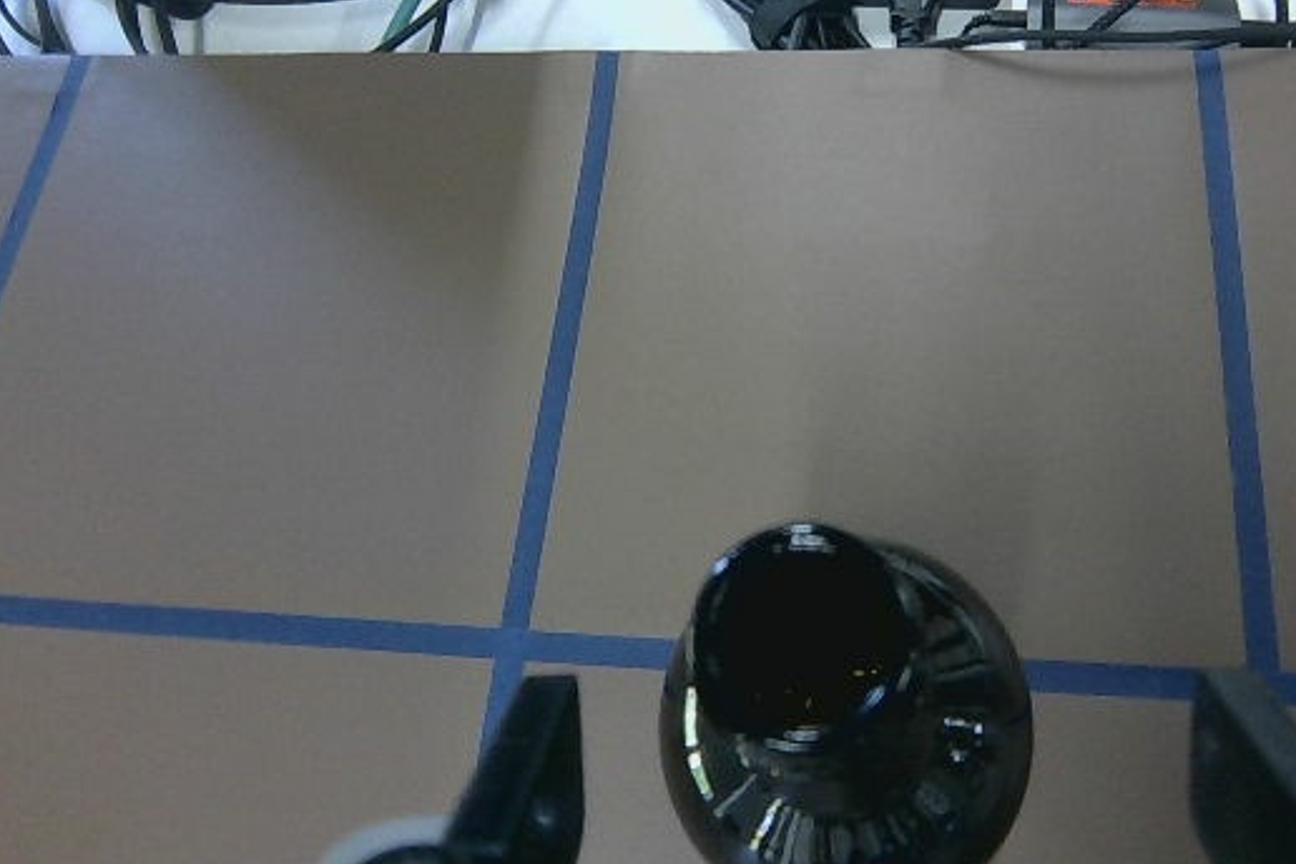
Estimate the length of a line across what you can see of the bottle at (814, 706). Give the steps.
Physical size ~ 6.9 cm
Opposite edges: (662, 704), (1031, 711)
Size in the image = sqrt((1031 - 662)**2 + (711 - 704)**2) = 369 px
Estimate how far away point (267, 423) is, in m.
0.428
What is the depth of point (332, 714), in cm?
38.1
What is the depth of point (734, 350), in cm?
42.2
